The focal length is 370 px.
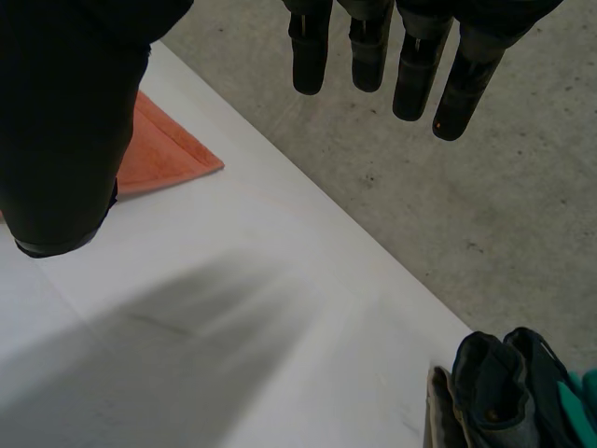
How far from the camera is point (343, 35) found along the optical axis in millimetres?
644

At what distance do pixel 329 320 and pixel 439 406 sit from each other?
12.2 cm

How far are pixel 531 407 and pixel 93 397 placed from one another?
269 mm

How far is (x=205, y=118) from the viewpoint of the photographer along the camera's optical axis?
559mm

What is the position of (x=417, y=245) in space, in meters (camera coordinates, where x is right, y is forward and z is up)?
(0.216, 0.649, -0.044)

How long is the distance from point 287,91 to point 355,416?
1.918 ft

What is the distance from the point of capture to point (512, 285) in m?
0.601

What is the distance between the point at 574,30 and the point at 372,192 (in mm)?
372

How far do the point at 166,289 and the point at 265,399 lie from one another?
9.2 cm

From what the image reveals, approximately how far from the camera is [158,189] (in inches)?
12.57

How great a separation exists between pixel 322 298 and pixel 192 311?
0.511 feet

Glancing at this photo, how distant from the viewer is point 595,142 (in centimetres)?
53.4

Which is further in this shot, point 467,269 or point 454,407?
point 467,269

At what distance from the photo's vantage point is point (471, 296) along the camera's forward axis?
2.056 ft

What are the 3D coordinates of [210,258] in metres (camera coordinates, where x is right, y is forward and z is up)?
(-0.067, 0.292, -0.029)

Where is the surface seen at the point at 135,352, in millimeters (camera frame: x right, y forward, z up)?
(-82, 188, -68)

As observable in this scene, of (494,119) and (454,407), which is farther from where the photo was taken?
(494,119)

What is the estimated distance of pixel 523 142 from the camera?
567 mm

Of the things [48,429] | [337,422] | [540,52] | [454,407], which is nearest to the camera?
[48,429]

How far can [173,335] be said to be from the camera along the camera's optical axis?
0.212 meters

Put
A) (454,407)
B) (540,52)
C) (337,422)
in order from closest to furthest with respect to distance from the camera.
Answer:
(337,422), (454,407), (540,52)

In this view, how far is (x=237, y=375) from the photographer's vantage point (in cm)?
21.9

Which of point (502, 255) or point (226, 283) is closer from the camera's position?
point (226, 283)
